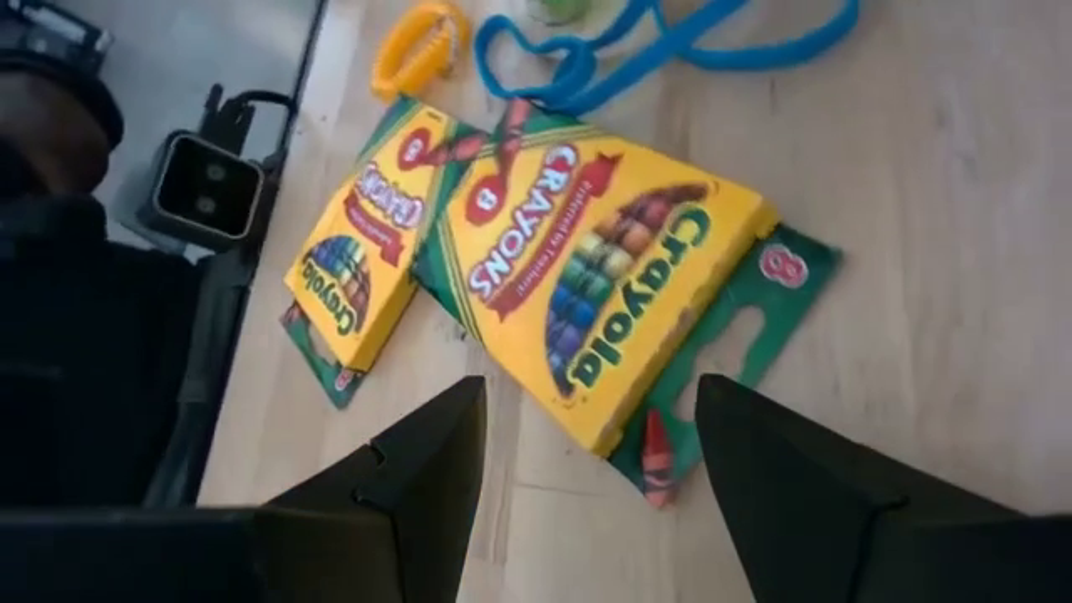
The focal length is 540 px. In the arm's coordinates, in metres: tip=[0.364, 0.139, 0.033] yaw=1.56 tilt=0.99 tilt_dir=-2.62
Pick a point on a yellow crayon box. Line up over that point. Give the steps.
Yellow crayon box: pixel (590, 240)
Where the gripper would land: (654, 421)
Offset right in the picture ≈ -0.008 m
Offset up in the picture ≈ 0.048 m
Picture right, in the arm's axes = (cos(yaw), sin(yaw)) = (cos(1.56), sin(1.56)) = (0.011, 1.000)
Picture up, in the arm's axes = (-sin(yaw), cos(yaw)) = (-1.000, 0.011)
Move = offset right × picture right + offset up × picture up = -0.008 × (0.011, 1.000) + 0.048 × (-1.000, 0.011) = (-0.048, -0.007) m
New position = tip + move = (0.364, 0.139) + (-0.048, -0.007) = (0.316, 0.132) m
Distance to move = √((-0.048)² + (-0.007)²) = 0.049 m
Lined up to begin with (within 0.02 m)? 0.049 ≥ 0.02, so no
